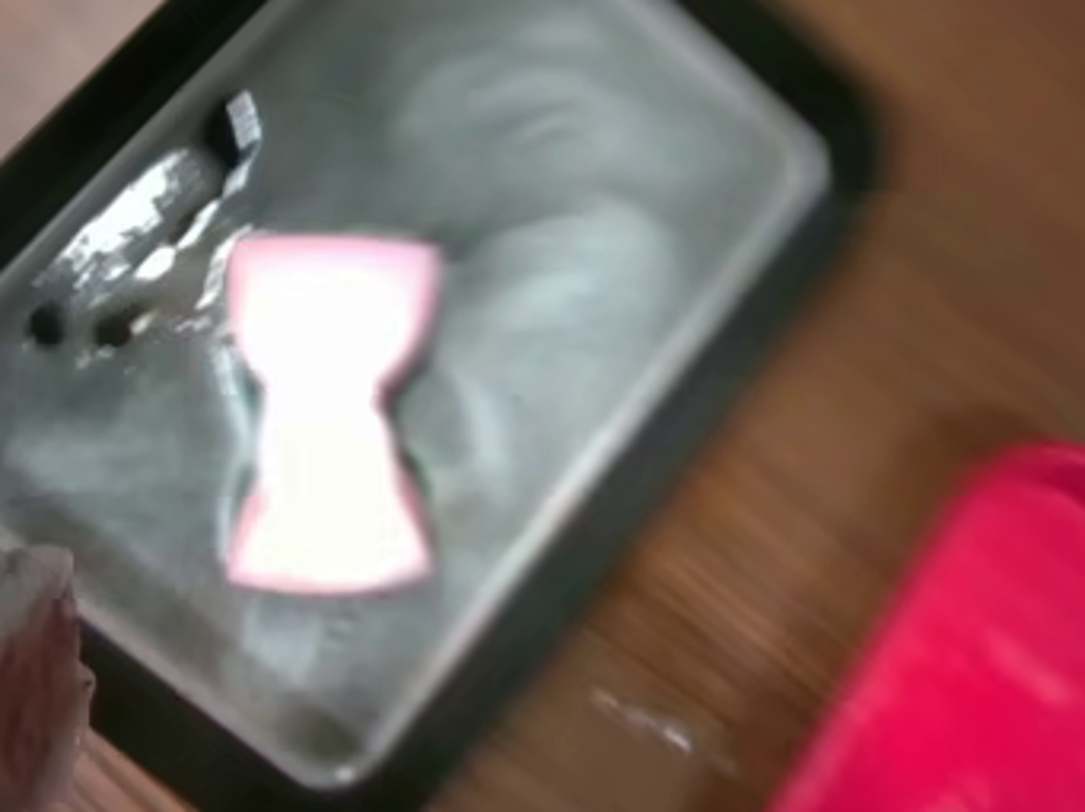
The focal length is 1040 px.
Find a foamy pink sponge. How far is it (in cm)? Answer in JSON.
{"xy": [332, 291], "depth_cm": 27.7}
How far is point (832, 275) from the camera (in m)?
0.347
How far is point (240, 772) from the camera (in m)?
0.285
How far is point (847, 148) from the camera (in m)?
0.351
